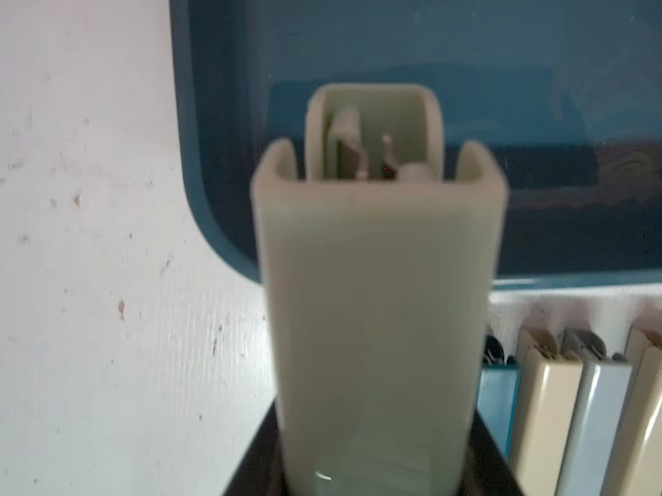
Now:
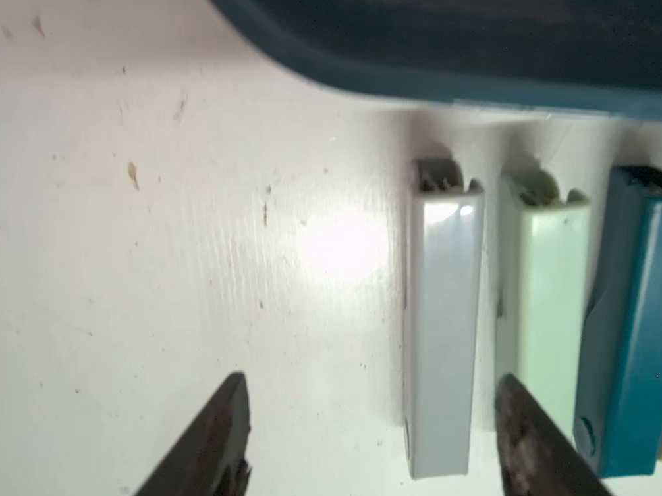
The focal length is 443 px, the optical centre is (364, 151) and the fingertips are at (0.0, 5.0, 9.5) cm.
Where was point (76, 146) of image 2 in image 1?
[83, 284]
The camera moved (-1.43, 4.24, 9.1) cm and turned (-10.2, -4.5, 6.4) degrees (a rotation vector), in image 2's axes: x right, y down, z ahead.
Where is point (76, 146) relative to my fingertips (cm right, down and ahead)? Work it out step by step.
Match in image 1: (83, 284)
Lens distortion: small, but non-square pixels can throw off triangulation
Estimated depth: about 18.1 cm
Right of the camera = (x - centre x) * depth / focal length = (76 - 364) * 18.1 / 443 = -11.8 cm
Down from the camera = (y - centre y) * depth / focal length = (146 - 151) * 18.1 / 443 = -0.2 cm
From the fingertips = (right, down, depth) - fingertips = (-11.8, -0.2, 18.1) - (0.0, 5.0, 9.5) = (-11.8, -5.2, 8.6) cm
Between the fingers? no
